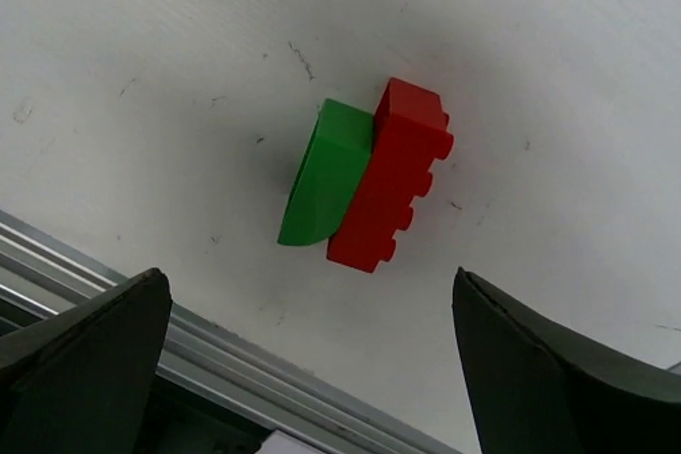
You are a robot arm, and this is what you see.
1. If the image is given a quarter turn counterclockwise, would the metal table rail at (238, 376) end up below or above the red lego at (393, 180)?
below
2. Counting objects from the left edge of the photo, would the metal table rail at (238, 376) be counted before the red lego at (393, 180)?
yes
3. Zoomed in at the top of this image and scrolling down, which of the metal table rail at (238, 376) or the red lego at (393, 180) comes into view first?
the red lego
